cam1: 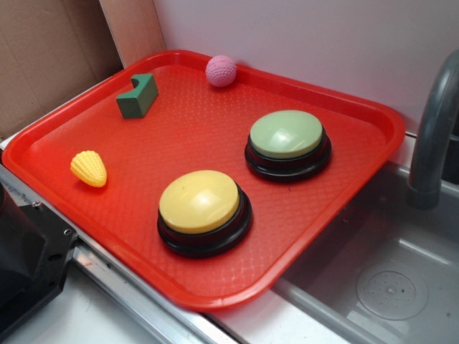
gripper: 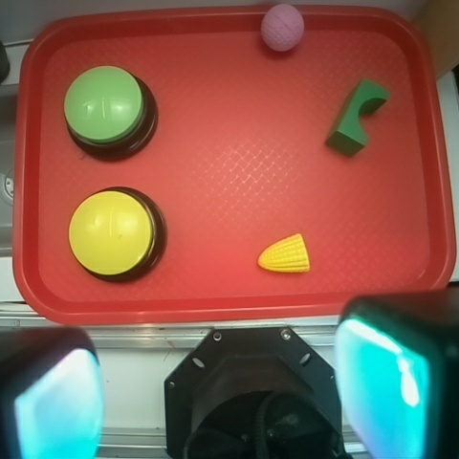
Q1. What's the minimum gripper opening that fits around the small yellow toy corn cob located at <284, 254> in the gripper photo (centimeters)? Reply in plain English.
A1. I'd estimate 3.0 cm.

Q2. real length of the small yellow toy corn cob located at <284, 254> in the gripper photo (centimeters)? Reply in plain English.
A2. Maybe 4.5 cm.

